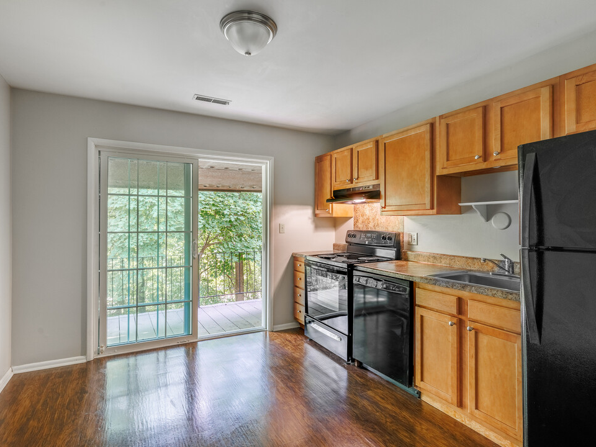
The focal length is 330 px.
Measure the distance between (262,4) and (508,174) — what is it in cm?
205

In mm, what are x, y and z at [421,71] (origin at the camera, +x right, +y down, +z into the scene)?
(928, -1153, 2525)

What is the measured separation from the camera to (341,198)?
3.59m

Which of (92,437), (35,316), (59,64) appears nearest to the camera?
(92,437)

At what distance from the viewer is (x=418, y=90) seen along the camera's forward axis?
2901mm

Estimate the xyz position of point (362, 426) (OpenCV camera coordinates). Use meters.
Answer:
(0.40, 1.28, 2.09)

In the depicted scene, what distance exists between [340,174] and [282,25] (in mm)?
2006

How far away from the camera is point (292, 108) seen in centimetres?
329

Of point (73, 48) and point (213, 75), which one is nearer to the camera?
point (73, 48)

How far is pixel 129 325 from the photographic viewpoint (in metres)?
3.20

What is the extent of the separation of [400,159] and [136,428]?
2.83 metres

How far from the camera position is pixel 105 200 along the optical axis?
3046 millimetres

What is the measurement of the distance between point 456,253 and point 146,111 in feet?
10.4

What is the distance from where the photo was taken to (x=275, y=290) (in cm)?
389

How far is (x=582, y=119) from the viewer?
186 cm

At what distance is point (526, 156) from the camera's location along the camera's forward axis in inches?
64.8

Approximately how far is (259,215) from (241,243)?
64cm

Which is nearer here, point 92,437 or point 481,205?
point 92,437

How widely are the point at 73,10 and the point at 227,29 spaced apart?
2.69ft

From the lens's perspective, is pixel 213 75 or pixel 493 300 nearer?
pixel 493 300

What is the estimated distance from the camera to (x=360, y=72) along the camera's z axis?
254 centimetres

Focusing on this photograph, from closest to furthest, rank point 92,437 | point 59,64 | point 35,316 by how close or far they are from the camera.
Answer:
1. point 92,437
2. point 59,64
3. point 35,316

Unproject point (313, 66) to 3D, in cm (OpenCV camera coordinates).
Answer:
(11, -115, 242)
